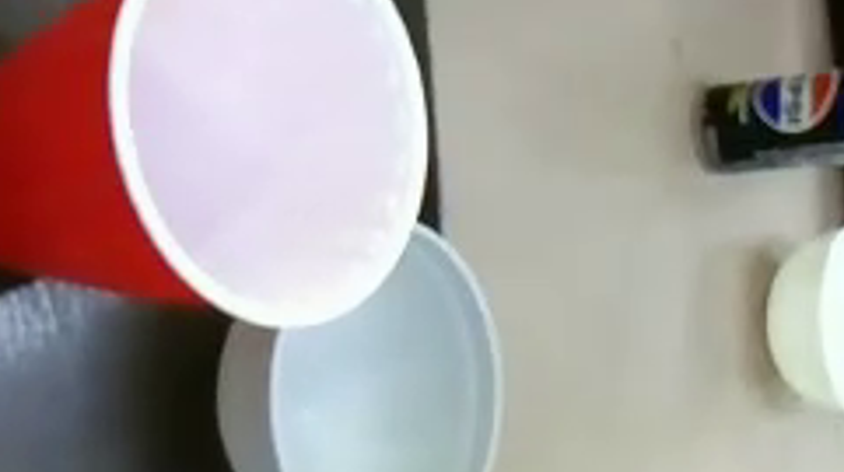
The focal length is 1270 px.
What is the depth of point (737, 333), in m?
0.737
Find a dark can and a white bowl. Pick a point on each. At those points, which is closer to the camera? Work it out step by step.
Dark can: pixel (838, 117), depth ≈ 65.7 cm
White bowl: pixel (831, 291), depth ≈ 75.6 cm
Depths: 65.7 < 75.6
Closer: dark can
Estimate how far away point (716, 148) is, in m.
0.717
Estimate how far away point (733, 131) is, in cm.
68.8
